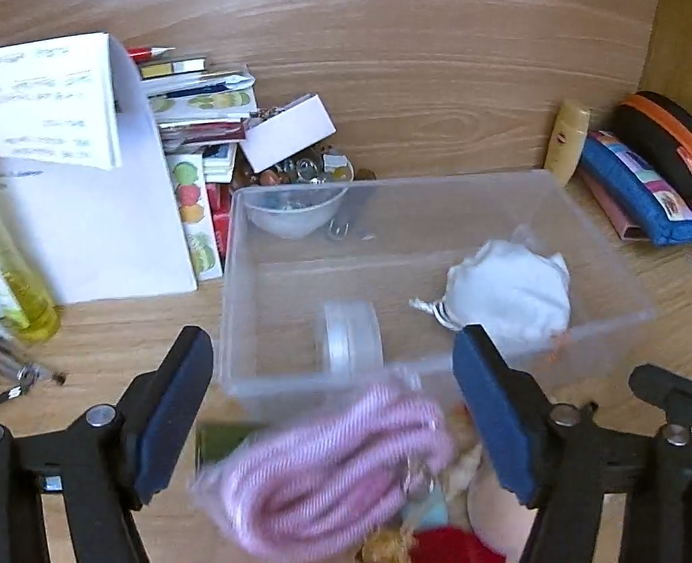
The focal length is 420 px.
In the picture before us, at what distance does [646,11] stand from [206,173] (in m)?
0.540

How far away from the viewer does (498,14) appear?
324 millimetres

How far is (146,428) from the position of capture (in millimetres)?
73

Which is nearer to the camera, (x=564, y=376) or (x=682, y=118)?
(x=564, y=376)

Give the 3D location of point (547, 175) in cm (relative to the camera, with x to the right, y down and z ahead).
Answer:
(17.0, -8.4, 31.1)

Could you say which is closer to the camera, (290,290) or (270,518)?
(270,518)

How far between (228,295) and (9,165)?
0.186 meters

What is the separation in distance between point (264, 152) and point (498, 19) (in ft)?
0.875

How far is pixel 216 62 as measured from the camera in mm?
309

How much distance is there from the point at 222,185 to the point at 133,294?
0.117 m

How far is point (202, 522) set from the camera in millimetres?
196

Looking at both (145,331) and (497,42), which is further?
(497,42)

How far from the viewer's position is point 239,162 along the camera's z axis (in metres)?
0.308

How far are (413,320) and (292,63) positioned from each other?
24.1 centimetres

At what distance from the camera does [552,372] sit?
0.239 metres

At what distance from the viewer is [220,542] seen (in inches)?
7.43

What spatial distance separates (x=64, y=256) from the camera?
26.5 cm

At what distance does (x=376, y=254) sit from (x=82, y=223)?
0.236 m

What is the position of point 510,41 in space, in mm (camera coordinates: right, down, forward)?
(172, -238, 347)

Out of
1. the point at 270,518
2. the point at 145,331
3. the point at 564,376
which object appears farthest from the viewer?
the point at 145,331

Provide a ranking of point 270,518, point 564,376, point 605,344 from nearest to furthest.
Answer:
point 270,518
point 605,344
point 564,376

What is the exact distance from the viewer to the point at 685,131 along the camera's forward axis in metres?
0.313

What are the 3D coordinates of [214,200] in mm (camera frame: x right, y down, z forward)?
(-95, -57, 285)
